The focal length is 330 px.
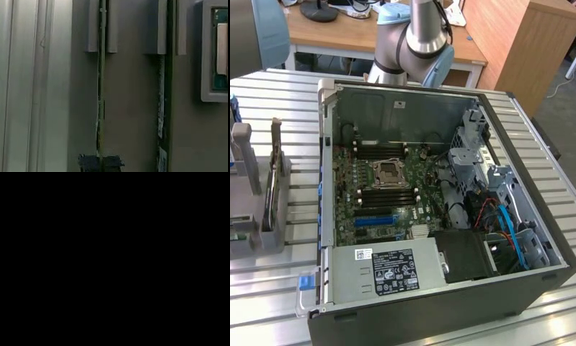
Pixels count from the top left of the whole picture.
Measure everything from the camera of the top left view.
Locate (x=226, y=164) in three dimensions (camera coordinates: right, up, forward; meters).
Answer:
(0.066, -0.046, 0.207)

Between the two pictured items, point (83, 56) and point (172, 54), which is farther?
point (83, 56)

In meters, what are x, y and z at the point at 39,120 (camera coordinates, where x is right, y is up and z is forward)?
(-0.045, -0.021, 0.199)

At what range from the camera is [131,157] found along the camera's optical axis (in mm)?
198

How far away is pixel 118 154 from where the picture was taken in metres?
0.20

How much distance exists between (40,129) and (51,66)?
3.9 centimetres

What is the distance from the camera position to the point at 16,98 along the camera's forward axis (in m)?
0.20

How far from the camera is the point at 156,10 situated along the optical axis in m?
0.18

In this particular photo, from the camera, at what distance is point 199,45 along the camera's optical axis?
19.3 centimetres

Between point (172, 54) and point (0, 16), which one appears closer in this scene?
point (172, 54)

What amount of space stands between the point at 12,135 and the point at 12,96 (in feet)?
0.08

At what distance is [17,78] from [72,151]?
0.179 ft

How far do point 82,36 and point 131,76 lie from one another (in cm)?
3.7

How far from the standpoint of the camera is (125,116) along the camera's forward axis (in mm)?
196

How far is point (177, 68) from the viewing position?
7.75 inches

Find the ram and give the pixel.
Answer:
(100, 82)

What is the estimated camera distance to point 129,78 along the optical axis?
0.19m
